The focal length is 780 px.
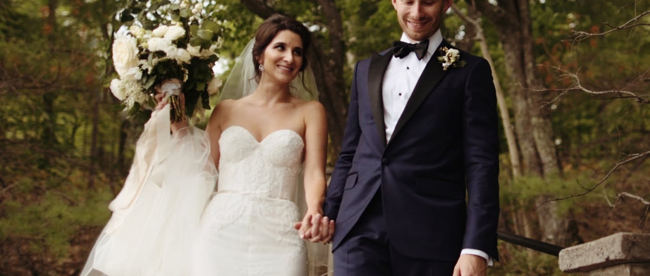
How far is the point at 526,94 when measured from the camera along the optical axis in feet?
27.7

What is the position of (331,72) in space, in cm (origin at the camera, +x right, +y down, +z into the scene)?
(7, -70, 830)

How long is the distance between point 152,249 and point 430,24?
1.69 meters

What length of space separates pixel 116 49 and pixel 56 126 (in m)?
7.80

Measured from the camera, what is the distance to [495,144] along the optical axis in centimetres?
289

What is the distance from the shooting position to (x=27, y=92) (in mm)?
9434

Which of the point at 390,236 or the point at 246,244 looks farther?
the point at 246,244

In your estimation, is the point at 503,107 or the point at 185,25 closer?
the point at 185,25

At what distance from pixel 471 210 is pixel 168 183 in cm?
169

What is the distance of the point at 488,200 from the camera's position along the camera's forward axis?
2765mm

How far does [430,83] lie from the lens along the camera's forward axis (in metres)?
2.98

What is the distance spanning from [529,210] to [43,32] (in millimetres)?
7121

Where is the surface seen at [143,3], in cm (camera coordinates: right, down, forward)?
(-126, -93, 550)

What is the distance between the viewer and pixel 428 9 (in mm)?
3008

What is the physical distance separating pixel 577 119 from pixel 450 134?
10599mm

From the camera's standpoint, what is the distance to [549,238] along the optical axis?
8.16m

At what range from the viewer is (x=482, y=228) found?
2726 millimetres

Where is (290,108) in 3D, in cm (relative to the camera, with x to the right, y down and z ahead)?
(-18, -15, 405)

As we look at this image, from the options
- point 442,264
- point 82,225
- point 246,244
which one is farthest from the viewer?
point 82,225

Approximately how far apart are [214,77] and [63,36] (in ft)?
23.9

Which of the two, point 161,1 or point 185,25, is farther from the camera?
point 161,1

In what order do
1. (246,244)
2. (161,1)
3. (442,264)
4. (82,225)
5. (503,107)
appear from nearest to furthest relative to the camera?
(442,264) → (246,244) → (161,1) → (82,225) → (503,107)

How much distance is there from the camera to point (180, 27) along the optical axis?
394cm
